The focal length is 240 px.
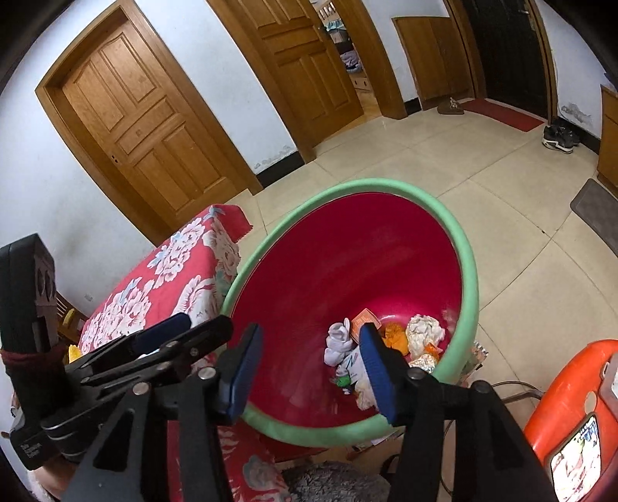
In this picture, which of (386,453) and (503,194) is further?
(503,194)

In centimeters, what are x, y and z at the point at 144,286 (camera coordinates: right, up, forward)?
(-26.8, -2.8, 31.8)

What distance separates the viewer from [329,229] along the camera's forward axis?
0.28 m

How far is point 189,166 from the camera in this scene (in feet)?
4.98

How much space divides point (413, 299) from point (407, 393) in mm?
295

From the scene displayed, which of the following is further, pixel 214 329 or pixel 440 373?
pixel 214 329

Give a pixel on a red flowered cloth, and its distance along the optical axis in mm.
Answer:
(174, 278), 279 mm

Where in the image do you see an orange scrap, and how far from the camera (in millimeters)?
(396, 336), 350 millimeters

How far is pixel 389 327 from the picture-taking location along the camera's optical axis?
1.208ft

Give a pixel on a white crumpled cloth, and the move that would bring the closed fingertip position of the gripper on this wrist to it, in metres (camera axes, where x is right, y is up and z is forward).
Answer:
[338, 342], offset (0.045, -0.080, 0.236)

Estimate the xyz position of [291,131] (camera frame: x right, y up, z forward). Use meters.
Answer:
(-0.124, 0.942, 1.433)

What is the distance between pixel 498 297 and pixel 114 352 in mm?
846

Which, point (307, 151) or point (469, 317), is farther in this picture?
point (307, 151)

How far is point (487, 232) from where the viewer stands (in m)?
0.69

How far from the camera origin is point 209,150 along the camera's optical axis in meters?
1.48

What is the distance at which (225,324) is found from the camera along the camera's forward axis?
0.15 meters

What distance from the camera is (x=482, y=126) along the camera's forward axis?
1.09 metres

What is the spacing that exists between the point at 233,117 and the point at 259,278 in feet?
4.71

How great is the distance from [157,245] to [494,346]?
210.2 cm

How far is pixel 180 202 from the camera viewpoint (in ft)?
5.47
